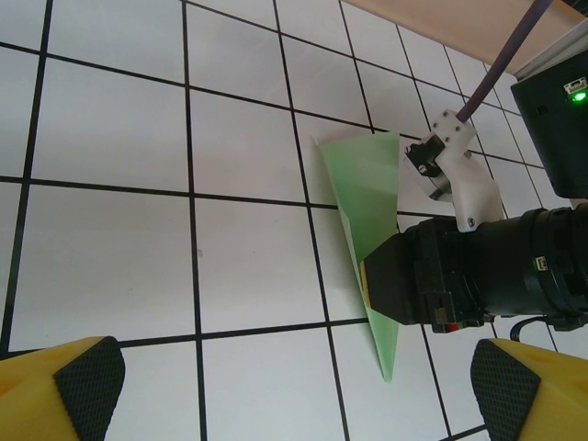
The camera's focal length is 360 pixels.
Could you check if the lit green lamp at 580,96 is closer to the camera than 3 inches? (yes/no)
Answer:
no
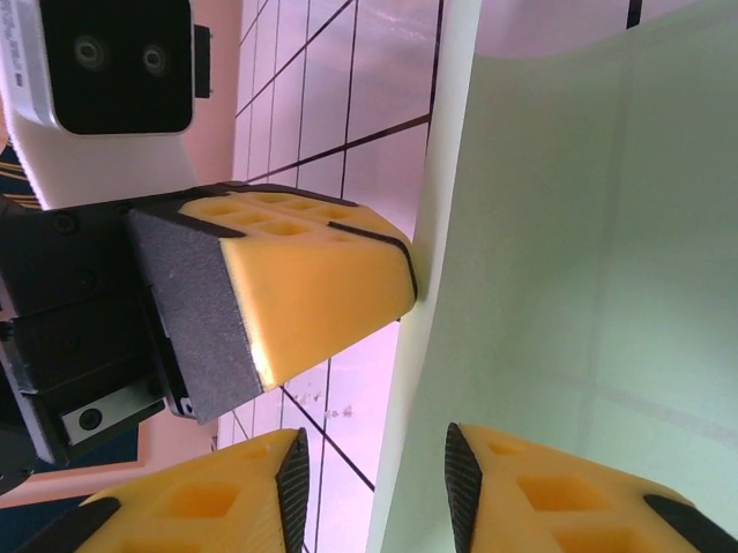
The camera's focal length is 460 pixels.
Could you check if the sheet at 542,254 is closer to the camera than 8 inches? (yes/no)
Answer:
yes
